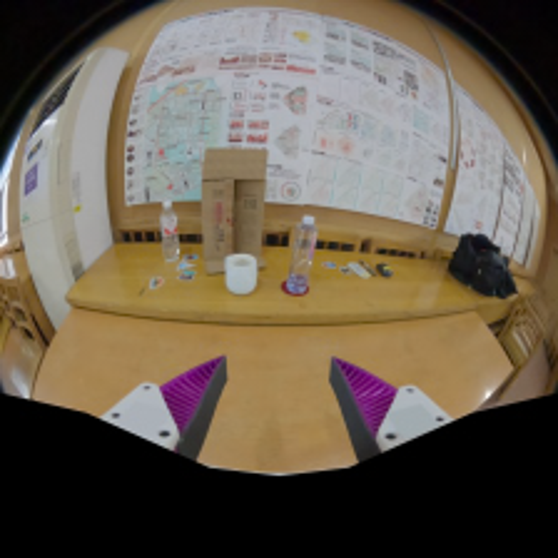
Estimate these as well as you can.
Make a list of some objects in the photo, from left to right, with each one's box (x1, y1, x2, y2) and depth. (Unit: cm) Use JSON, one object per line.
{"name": "small card", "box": [149, 277, 164, 289], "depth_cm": 63.2}
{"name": "clear plastic bottle", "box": [159, 199, 179, 262], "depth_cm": 66.9}
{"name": "cardboard box", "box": [202, 149, 267, 274], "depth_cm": 64.6}
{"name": "white cup", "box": [224, 254, 257, 294], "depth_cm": 58.1}
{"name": "clear plastic bottle", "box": [286, 214, 316, 294], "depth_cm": 58.1}
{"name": "small black object", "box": [376, 264, 394, 277], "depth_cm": 83.0}

